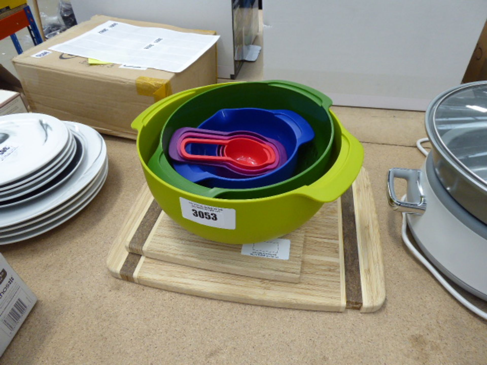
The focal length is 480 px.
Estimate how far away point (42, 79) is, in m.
0.864
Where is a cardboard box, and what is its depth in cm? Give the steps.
Location: (103, 83)
Endpoints: (22, 84), (215, 81)
Size in the image = sqrt((215 - 22)^2 + (84 - 81)^2) = 193 px
True size: about 34.8 cm
Distance = focal length * true size / size in the image = 480 * 34.8 / 193 = 86.5 cm
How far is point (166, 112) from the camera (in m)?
0.647
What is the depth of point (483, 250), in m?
0.547
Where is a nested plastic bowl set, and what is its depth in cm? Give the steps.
Location: (225, 184)
Endpoints: (141, 160), (362, 157)
Size in the image = sqrt((362 - 141)^2 + (160 - 157)^2) = 221 px
True size: about 27.1 cm
Distance = focal length * true size / size in the image = 480 * 27.1 / 221 = 58.9 cm
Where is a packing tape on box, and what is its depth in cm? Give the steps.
Location: (153, 87)
Endpoints: (135, 84), (172, 91)
Size in the image = sqrt((172 - 135)^2 + (91 - 84)^2) = 38 px
True size: about 6.3 cm
Distance = focal length * true size / size in the image = 480 * 6.3 / 38 = 79.6 cm
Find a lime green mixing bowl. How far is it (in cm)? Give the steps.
Location: (243, 211)
Endpoints: (143, 171), (340, 195)
Size in the image = sqrt((340 - 143)^2 + (195 - 171)^2) = 198 px
True size: about 22.4 cm
Distance = focal length * true size / size in the image = 480 * 22.4 / 198 = 54.3 cm
